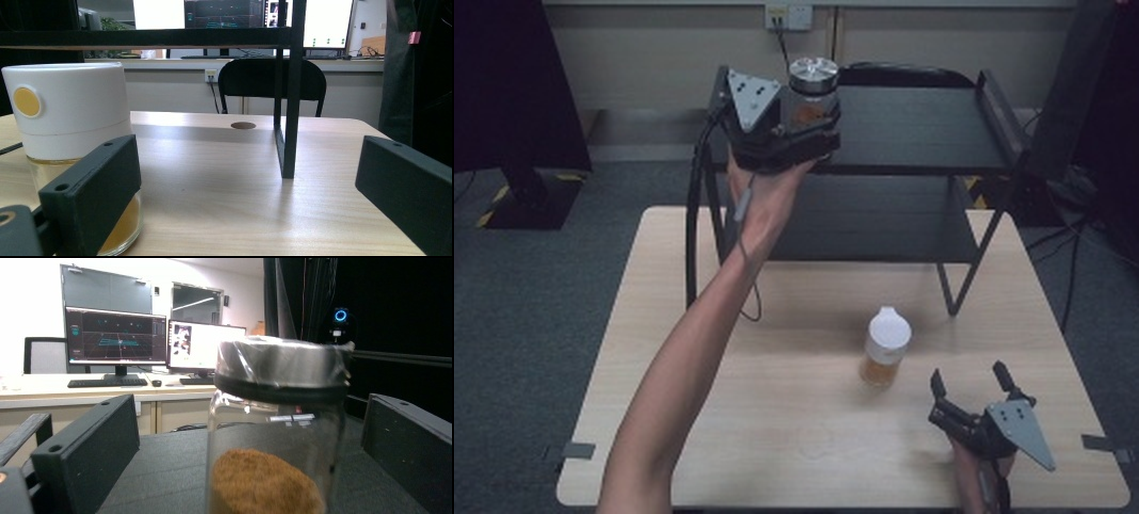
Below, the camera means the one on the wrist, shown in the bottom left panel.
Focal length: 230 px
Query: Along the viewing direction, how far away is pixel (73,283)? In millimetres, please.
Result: 2448 mm from the camera.
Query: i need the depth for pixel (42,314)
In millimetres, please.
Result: 2546 mm or so.
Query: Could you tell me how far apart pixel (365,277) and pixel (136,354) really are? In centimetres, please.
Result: My estimate is 144.1 cm.
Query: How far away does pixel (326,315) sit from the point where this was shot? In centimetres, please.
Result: Close to 135.4 cm.
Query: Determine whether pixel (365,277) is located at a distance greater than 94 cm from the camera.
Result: Yes
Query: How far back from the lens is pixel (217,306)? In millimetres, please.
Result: Roughly 3184 mm.
